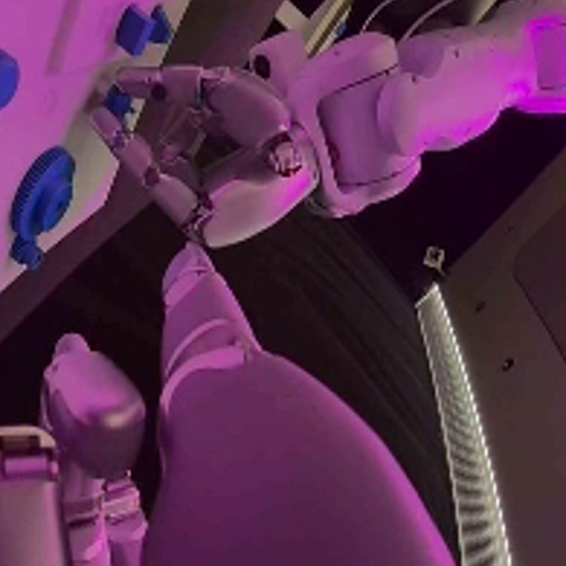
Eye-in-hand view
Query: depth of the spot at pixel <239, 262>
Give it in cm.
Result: about 142.7 cm
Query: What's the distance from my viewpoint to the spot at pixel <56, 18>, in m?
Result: about 0.173 m
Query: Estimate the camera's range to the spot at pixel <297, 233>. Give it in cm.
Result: about 194.5 cm
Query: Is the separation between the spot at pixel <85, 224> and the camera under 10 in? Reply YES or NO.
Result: NO
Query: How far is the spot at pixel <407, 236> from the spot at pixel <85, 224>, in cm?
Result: about 271.7 cm
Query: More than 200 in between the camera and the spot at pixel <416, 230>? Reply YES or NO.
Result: NO
